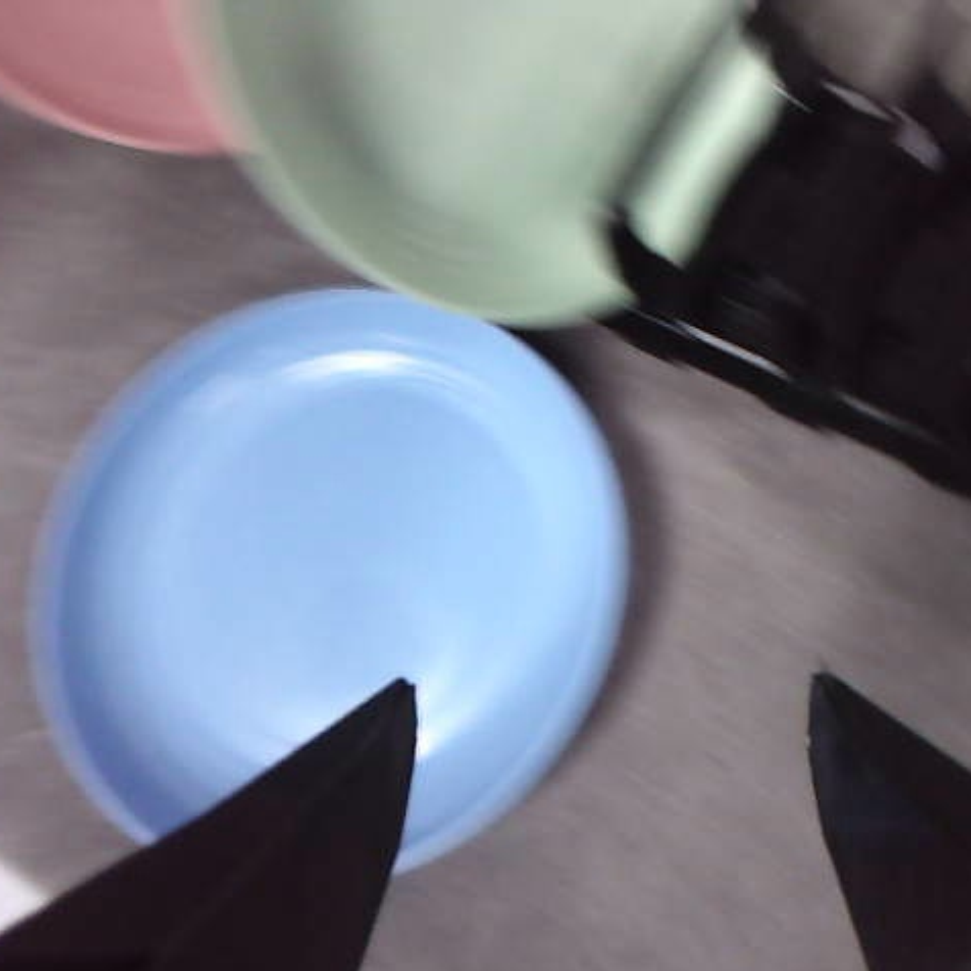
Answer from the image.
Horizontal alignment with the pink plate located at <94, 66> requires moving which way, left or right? left
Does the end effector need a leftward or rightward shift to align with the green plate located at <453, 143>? left
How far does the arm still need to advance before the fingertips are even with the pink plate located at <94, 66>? around 24.9 cm
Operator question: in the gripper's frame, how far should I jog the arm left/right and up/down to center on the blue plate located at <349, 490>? left: 9.3 cm, down: 4.9 cm
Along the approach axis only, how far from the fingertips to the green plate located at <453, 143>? around 21.9 cm
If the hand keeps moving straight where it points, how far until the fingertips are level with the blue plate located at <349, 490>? around 20.4 cm
